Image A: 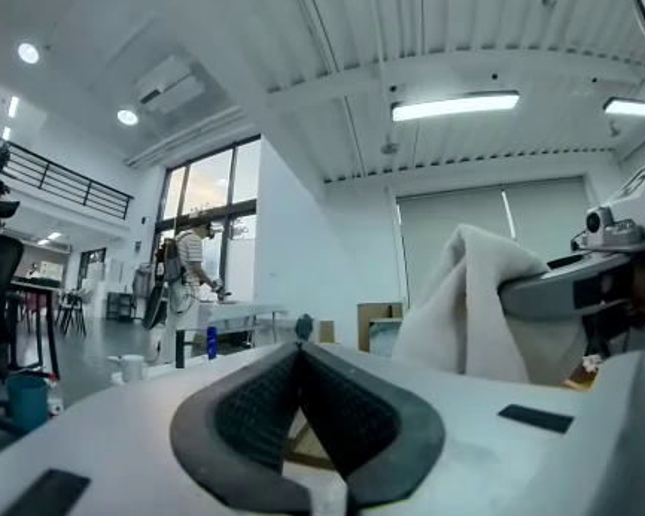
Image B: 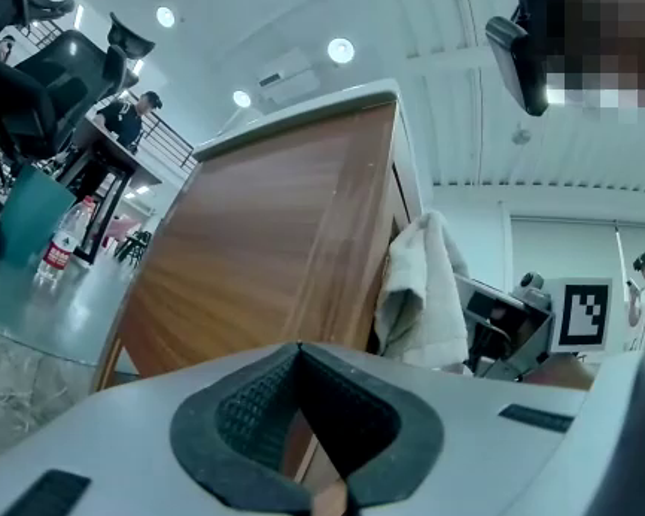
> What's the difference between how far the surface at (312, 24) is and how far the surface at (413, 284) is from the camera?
11.4ft
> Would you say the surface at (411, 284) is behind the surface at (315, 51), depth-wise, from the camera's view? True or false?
False
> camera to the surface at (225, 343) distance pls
0.6ft
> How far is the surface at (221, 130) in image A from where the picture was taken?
16.4ft
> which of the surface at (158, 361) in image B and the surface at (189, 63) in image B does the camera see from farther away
The surface at (189, 63) in image B
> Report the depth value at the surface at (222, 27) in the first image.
3.4ft
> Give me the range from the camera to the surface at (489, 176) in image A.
11.2ft
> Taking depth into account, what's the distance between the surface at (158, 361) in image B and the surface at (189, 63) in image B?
28.0ft
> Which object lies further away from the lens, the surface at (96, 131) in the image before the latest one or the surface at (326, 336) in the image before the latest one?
The surface at (96, 131) in the image before the latest one
